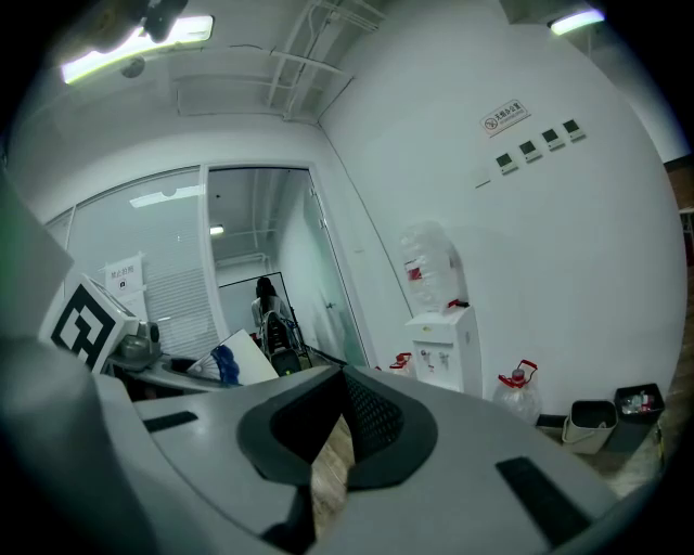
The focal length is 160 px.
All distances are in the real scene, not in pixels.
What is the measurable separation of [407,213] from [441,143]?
1.614ft

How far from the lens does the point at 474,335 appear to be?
785 millimetres

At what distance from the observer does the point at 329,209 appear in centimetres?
137.1

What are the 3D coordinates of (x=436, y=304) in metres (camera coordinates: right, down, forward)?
(0.463, 0.128, 0.784)

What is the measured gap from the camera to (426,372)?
2.851 ft

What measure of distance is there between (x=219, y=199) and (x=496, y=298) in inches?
163.76

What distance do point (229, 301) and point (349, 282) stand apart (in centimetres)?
201.0

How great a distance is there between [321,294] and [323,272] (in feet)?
1.19

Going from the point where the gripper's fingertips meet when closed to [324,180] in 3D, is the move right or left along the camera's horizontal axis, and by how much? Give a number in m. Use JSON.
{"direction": "left", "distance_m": 0.205}

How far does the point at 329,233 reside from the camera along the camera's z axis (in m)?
1.33

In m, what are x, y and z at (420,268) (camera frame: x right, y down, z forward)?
(0.377, -0.058, 0.803)

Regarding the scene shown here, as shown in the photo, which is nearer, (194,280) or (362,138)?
(194,280)

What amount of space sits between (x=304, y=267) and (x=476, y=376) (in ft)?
8.52

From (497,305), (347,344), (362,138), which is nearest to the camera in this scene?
(497,305)

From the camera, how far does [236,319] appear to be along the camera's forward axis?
216.4cm

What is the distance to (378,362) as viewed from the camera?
1300 millimetres

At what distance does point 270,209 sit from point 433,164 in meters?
3.61

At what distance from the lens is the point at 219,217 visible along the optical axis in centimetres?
294.5

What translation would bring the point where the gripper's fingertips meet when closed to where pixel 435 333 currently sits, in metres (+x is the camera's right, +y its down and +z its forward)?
(0.457, 0.222, 0.649)

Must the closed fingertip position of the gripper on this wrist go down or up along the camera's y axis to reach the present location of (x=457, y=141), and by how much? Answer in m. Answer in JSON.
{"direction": "up", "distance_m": 0.822}

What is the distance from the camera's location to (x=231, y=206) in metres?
2.86

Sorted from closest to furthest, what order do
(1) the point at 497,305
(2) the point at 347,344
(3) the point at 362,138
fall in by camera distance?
1. (1) the point at 497,305
2. (3) the point at 362,138
3. (2) the point at 347,344

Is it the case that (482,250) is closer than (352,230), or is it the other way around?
(482,250)

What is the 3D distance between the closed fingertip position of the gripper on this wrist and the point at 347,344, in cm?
211.5

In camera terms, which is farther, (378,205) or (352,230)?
(352,230)

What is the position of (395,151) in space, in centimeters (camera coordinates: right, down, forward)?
(34.1, -91.1, 96.4)

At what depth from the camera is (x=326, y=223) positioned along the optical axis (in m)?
1.34
